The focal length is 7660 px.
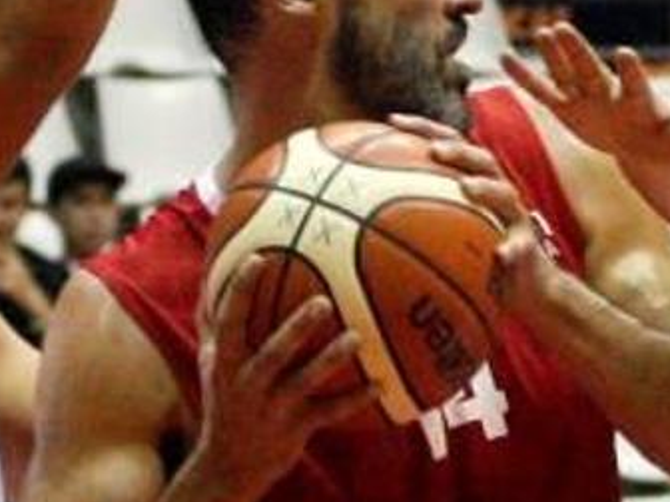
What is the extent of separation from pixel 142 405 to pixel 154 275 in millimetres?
243

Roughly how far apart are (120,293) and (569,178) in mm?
613

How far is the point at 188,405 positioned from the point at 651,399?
556mm

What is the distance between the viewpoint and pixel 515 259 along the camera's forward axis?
8459 mm

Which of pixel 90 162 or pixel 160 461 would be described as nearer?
pixel 160 461

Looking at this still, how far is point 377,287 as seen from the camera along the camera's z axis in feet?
26.6

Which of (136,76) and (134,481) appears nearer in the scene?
(134,481)

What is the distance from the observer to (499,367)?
9.22 m

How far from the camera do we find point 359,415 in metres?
9.07

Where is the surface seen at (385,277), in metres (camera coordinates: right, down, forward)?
(0.05, 0.03, 8.13)

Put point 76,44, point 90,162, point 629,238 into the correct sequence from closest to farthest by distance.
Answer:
1. point 76,44
2. point 629,238
3. point 90,162

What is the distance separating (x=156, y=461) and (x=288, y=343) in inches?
44.1

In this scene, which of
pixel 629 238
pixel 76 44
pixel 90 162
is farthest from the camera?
pixel 90 162

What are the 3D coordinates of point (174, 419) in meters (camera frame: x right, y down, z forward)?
(-0.19, 0.20, 9.10)

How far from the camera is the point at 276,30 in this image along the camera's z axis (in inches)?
363

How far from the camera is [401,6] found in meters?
9.11

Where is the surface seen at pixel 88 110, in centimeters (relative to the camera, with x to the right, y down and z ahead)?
(-69, -39, 2142)

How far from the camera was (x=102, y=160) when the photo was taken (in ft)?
68.5

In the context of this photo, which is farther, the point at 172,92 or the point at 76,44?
the point at 172,92

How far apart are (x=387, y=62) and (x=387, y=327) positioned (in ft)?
3.39

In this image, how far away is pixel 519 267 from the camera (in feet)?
27.9

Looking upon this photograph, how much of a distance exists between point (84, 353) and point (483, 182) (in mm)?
958

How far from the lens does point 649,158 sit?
8.90m
